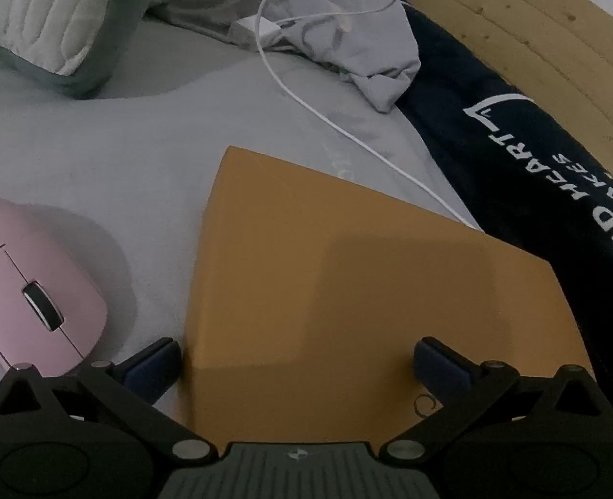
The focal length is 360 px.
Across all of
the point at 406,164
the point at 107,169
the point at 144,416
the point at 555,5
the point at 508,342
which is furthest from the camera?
the point at 555,5

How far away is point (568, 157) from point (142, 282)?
48.1 cm

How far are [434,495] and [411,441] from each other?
0.016m

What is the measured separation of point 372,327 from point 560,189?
0.318 meters

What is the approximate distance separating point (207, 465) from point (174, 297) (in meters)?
0.122

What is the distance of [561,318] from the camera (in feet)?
0.683

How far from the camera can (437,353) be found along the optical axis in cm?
12.1

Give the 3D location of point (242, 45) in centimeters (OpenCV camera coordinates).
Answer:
(-8.4, -27.0, 41.9)

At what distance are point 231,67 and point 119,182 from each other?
9.14 inches

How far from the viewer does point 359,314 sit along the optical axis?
15.1cm

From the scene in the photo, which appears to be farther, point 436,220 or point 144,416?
point 436,220

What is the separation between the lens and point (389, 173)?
1.142ft

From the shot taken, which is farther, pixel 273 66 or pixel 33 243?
pixel 273 66

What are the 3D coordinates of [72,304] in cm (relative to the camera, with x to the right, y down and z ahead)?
(-9.3, 2.1, 12.1)

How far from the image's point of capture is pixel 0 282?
105 millimetres

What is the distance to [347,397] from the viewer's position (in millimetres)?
128

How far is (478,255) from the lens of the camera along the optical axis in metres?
0.205

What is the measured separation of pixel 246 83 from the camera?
34.8 centimetres

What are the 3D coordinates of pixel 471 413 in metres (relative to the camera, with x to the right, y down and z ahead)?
(0.038, 0.037, 0.070)

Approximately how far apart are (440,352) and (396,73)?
0.456 metres

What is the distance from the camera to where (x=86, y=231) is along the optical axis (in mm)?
166

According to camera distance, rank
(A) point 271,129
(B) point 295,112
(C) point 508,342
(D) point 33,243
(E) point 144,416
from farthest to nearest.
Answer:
(B) point 295,112 > (A) point 271,129 > (C) point 508,342 > (D) point 33,243 > (E) point 144,416

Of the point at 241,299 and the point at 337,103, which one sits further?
the point at 337,103
